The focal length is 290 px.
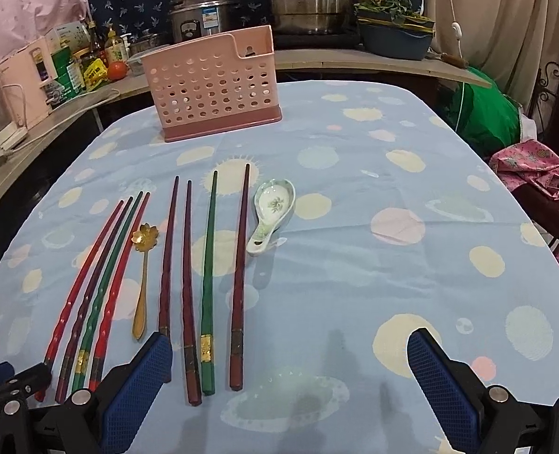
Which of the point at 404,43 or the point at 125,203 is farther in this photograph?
the point at 404,43

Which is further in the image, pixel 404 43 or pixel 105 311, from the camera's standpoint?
pixel 404 43

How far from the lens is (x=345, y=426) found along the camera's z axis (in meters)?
0.132

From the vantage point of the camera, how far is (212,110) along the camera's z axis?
39.4 centimetres

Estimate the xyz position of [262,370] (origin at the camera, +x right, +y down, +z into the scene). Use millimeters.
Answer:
(-11, 88, 163)

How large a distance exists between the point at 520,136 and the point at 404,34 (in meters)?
0.560

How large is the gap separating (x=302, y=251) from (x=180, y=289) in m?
0.101

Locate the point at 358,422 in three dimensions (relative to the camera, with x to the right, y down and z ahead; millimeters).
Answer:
(44, 109, 132)

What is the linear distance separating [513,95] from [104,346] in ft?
5.103

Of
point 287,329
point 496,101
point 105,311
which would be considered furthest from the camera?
point 496,101

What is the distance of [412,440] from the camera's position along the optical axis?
118 mm

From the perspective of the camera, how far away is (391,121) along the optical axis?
0.395m

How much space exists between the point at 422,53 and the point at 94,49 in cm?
121.5

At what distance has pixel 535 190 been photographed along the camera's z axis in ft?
2.242

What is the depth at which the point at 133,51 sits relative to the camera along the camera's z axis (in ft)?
3.041

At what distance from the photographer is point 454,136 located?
14.41 inches

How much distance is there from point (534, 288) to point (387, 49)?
2.487 ft

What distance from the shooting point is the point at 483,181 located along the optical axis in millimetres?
281

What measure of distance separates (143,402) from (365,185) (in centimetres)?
26.3

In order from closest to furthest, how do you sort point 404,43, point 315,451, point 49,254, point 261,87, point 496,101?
1. point 315,451
2. point 49,254
3. point 261,87
4. point 404,43
5. point 496,101

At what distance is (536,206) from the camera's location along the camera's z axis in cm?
68.7

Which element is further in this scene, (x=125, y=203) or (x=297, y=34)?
(x=297, y=34)

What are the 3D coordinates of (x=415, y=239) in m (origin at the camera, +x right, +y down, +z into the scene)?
(0.113, 0.009, 0.224)
